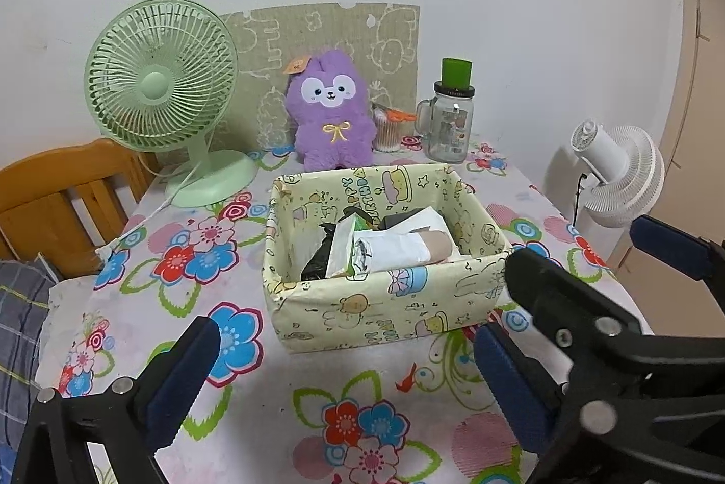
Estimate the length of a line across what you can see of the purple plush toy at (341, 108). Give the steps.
Physical size ≈ 12.7 cm
Opposite edges: (294, 119), (368, 103)
Apparent size = √((368 − 294)² + (119 − 103)²) = 76 px
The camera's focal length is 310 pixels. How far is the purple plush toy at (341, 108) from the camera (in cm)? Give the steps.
Depth = focal length × physical size ÷ apparent size = 310 × 12.7 ÷ 76 = 51.8 cm
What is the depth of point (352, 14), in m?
0.475
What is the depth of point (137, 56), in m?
0.273
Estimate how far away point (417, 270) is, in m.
0.213
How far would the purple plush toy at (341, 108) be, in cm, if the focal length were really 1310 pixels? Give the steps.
Depth = focal length × physical size ÷ apparent size = 1310 × 12.7 ÷ 76 = 218.9 cm
